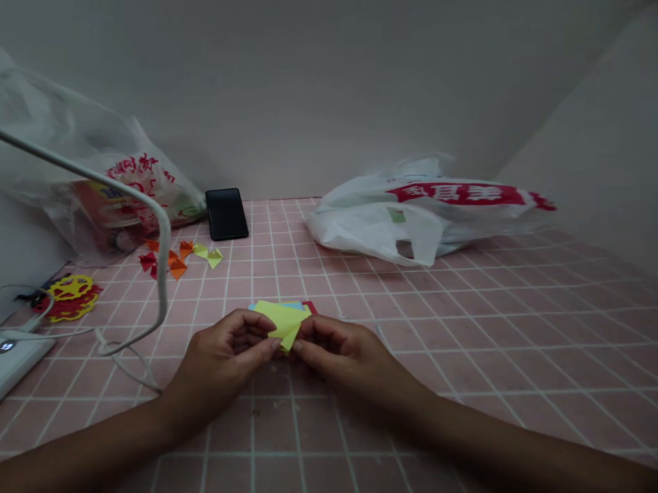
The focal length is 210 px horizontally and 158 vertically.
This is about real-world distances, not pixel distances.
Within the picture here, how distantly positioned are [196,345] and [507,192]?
44.3 centimetres

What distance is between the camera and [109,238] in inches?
10.66

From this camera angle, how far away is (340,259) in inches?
15.70

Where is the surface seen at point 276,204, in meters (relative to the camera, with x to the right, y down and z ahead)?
(-0.129, -0.143, 0.536)

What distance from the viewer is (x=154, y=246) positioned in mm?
330

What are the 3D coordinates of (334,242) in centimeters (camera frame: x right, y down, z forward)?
(0.5, -0.7, 30.9)

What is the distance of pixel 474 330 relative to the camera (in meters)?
0.33

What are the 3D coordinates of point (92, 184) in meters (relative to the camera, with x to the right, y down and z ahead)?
(-0.336, -0.124, 0.223)

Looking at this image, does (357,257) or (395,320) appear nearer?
(395,320)

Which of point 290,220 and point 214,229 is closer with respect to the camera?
point 214,229

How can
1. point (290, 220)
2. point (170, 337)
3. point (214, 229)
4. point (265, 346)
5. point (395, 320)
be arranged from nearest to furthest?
point (265, 346)
point (170, 337)
point (395, 320)
point (214, 229)
point (290, 220)

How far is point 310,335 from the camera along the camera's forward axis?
228mm

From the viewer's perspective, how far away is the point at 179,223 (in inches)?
15.36

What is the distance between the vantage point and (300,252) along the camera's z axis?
39.6 centimetres

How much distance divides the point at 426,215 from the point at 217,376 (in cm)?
35.3

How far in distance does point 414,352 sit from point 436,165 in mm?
495

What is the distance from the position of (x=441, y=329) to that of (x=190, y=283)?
0.35m

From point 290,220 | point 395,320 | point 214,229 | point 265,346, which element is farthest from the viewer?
point 290,220

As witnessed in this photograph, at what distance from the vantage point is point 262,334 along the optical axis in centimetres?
21.4

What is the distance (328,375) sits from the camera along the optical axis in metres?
0.18

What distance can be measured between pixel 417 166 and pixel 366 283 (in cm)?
37.7

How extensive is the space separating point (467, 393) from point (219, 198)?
0.52 m
